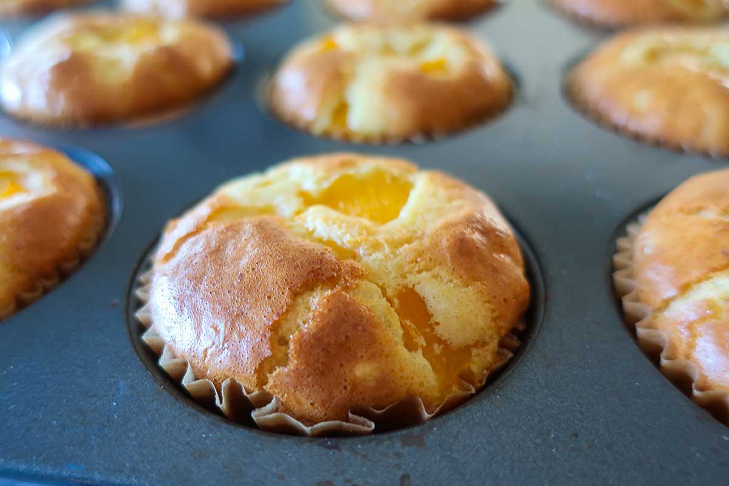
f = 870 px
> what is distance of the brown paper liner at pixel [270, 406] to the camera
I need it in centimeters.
14.6 cm
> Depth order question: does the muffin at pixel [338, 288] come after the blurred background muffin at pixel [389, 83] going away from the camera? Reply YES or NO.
NO
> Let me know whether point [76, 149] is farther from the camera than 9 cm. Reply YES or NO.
YES
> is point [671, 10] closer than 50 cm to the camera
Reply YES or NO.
YES
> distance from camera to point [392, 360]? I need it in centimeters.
14.8 cm
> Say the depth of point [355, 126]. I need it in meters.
0.222 m
